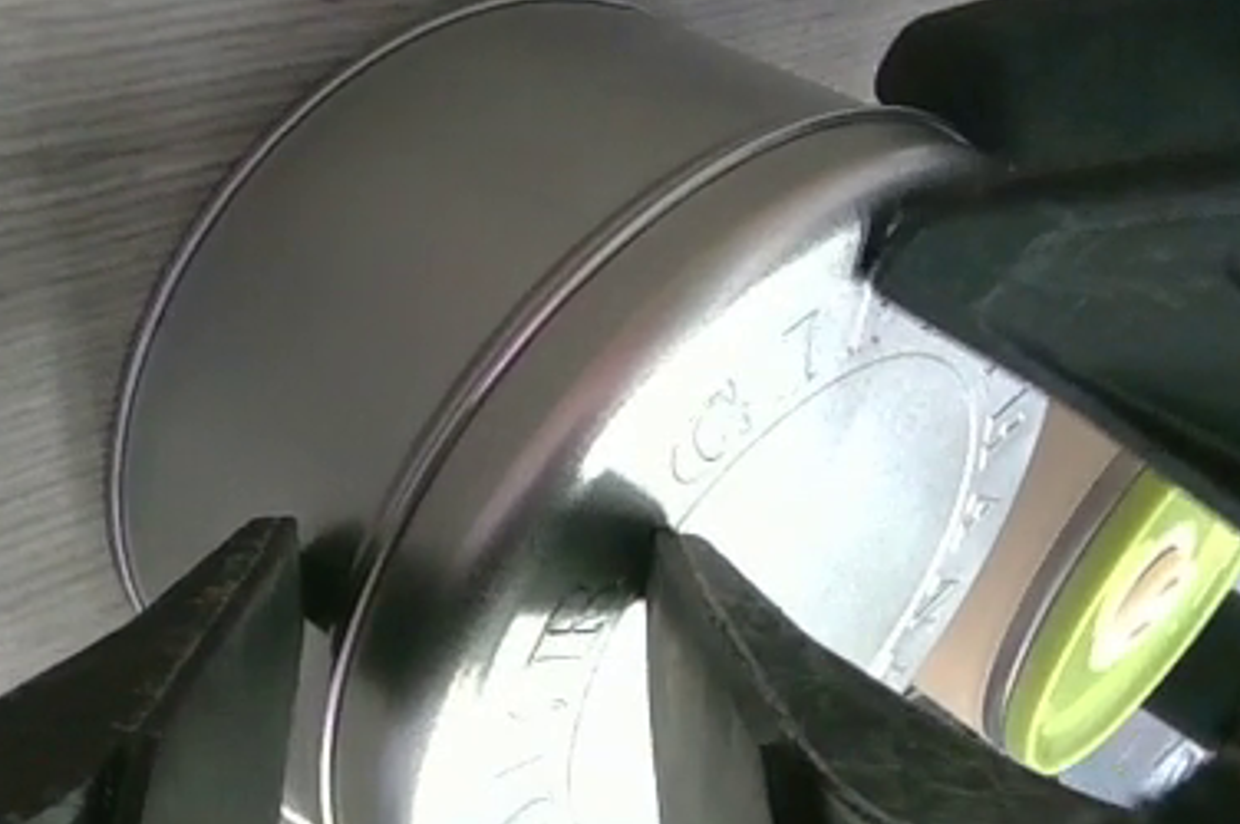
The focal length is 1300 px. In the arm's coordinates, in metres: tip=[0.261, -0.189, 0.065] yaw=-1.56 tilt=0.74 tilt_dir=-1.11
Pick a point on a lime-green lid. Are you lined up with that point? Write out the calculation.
Lime-green lid: pixel (1155, 568)
Going straight down, the gripper lands at: (459, 547)
Offset right in the picture ≈ 0.206 m
Offset up in the picture ≈ -0.106 m
Picture right, in the arm's axes = (cos(yaw), sin(yaw)) = (cos(-1.56), sin(-1.56)) = (0.011, -1.000)
Picture up, in the arm's axes = (-sin(yaw), cos(yaw)) = (1.000, 0.011)
Move = offset right × picture right + offset up × picture up = 0.206 × (0.011, -1.000) + (-0.106) × (1.000, 0.011) = (-0.104, -0.207) m
New position = tip + move = (0.261, -0.189) + (-0.104, -0.207) = (0.157, -0.396) m
Length of the move = √((-0.104)² + (-0.207)²) = 0.232 m
Lined up (within 0.02 m)? 0.232 ≥ 0.02, so no
